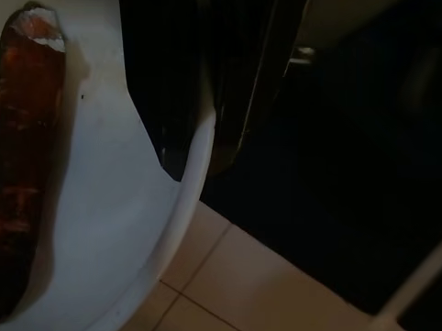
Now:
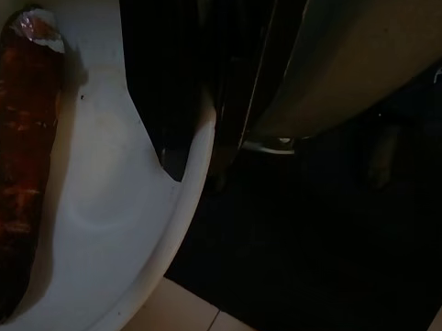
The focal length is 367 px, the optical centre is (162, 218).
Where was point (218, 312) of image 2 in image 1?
[229, 225]
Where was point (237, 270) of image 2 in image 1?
[251, 188]
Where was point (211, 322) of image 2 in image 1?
[221, 233]
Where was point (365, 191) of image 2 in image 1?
[391, 117]
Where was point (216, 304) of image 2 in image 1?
[228, 217]
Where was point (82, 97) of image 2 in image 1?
moved
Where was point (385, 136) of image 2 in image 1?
[425, 58]
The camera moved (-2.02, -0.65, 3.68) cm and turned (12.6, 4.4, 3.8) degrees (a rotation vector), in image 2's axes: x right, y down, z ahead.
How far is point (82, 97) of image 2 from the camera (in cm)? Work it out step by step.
Match in image 1: it moved, so can't triangulate
Estimated depth ≈ 14.3 cm
